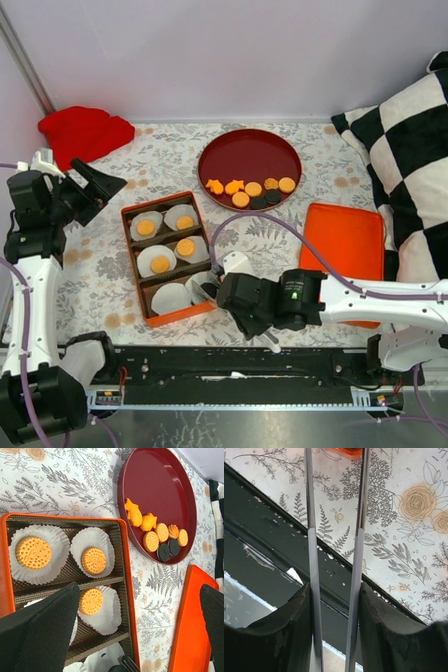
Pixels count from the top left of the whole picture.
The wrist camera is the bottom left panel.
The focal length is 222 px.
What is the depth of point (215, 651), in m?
0.117
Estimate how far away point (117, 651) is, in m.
0.423
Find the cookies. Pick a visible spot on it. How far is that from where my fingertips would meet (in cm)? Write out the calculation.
Where the fingertips would meet: at (140, 586), depth ≈ 14.9 cm
Cookies: at (34, 552), depth ≈ 31.6 cm
Ahead = object depth - fingertip depth = 31.6 - 14.9 = 16.7 cm
Right of the fingertips ≈ -15.5 cm
Down from the fingertips ≈ -2.7 cm
Total distance = sqrt(ahead^2 + right^2 + down^2) = sqrt(16.7^2 + (-15.5)^2 + (-2.7)^2) = 22.9 cm
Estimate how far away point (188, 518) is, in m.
0.656
